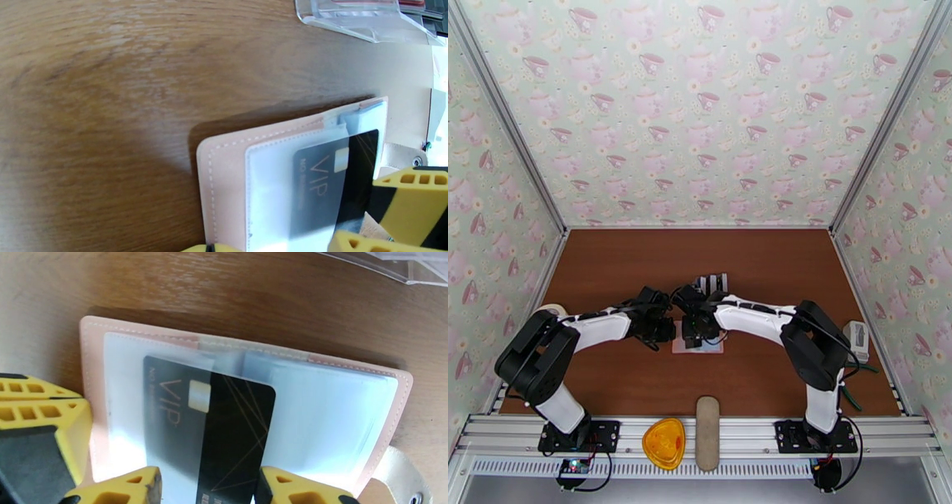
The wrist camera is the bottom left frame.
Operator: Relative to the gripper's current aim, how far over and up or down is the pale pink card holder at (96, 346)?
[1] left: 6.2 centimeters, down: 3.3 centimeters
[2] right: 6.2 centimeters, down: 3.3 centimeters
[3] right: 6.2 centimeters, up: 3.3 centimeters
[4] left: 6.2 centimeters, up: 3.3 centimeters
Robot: [4] left: 6.2 centimeters, up: 3.3 centimeters
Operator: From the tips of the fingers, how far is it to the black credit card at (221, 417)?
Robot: 2.2 centimeters
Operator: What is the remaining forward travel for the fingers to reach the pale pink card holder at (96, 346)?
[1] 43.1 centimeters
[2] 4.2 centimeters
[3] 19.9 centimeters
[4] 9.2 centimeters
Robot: [2] 4.2 centimeters
